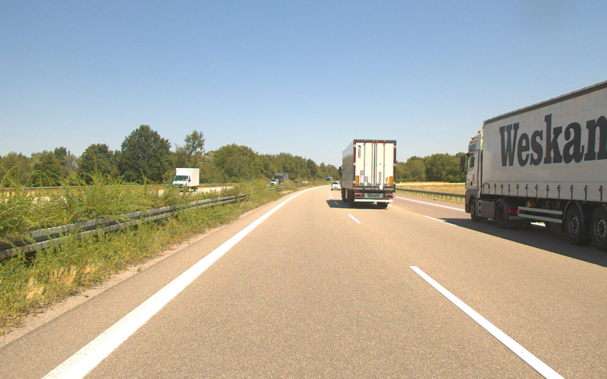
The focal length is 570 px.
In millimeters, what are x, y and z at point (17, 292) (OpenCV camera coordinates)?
(-3263, 1121, 6618)

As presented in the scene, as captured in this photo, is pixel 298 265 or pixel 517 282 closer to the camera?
pixel 517 282

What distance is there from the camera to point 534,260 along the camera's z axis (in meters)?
11.6

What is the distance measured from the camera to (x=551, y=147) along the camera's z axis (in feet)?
56.1

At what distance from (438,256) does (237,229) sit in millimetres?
7859

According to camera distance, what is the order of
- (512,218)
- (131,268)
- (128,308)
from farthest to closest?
(512,218)
(131,268)
(128,308)

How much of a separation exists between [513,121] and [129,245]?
47.2 ft

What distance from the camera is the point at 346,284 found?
868 cm

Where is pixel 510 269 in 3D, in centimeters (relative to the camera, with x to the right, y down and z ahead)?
(373, 138, 1028)

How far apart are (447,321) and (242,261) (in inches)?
210

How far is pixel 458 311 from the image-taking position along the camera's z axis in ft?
22.6

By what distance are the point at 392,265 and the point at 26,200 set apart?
6.24 meters

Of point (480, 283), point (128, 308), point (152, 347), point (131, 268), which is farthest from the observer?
point (131, 268)

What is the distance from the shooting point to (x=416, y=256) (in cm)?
1214

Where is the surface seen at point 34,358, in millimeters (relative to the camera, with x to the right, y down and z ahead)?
(-2309, 1381, 4984)

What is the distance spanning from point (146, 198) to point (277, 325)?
9552 millimetres

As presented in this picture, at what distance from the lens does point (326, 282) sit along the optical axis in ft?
28.6

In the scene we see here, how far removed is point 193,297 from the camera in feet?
24.8

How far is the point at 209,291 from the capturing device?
7.92 m

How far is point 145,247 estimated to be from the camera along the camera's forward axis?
37.4ft

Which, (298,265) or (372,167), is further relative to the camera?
(372,167)

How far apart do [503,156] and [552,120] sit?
4.18m

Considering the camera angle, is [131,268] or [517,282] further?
[131,268]
